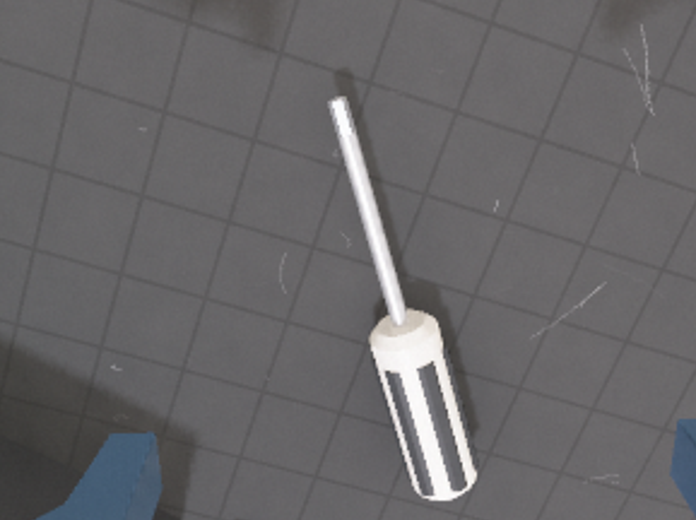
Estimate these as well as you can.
Estimate depth: the screwdriver seen at x=410, y=357. Roughly is fine. ~9 inches.
Compute the depth of point x=591, y=90 in camera coordinates. Roughly is fine. ~8 inches.
So how far away from us is point x=275, y=374 in this picture? Roughly is fine. ~10 inches.
which one is more distant point x=189, y=465 or point x=675, y=114 Point x=189, y=465.
Point x=552, y=217 is less than 6 inches from camera, true? No.
Find the depth of point x=331, y=290. Roughly is fine. ~9 inches.
Length of the straight line joining point x=675, y=114 and point x=552, y=217? Roughly is fine. ~2 inches.
